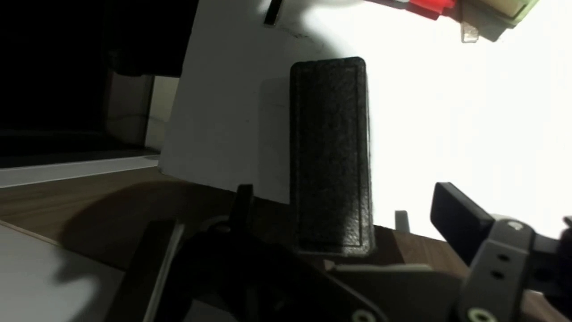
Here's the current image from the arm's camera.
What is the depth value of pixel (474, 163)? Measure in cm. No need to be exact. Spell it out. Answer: twenty-two centimetres
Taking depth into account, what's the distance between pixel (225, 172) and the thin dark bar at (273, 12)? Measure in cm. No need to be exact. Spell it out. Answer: thirteen centimetres
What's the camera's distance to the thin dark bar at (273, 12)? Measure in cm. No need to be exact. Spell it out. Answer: twenty-six centimetres
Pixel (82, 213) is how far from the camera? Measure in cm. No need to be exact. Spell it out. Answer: fifty-seven centimetres
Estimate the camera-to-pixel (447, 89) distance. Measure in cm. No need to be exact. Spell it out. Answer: twenty-two centimetres
